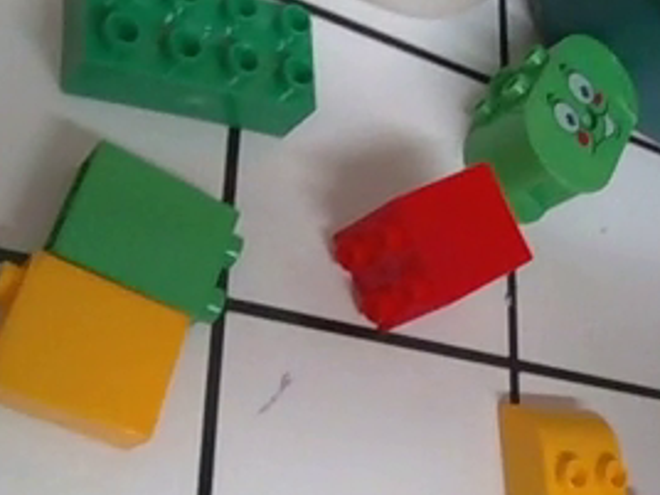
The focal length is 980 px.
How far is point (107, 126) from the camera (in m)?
0.248
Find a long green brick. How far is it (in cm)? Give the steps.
Pixel: (185, 40)
Edge pixels: (61, 17), (312, 68)
Apparent size = sqrt((312 - 61)**2 + (68 - 17)**2) = 256 px
True size ~ 6.5 cm
Depth = focal length * true size / apparent size = 980 * 6.5 / 256 = 24.9 cm
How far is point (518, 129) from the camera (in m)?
0.299
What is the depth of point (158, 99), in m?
0.251
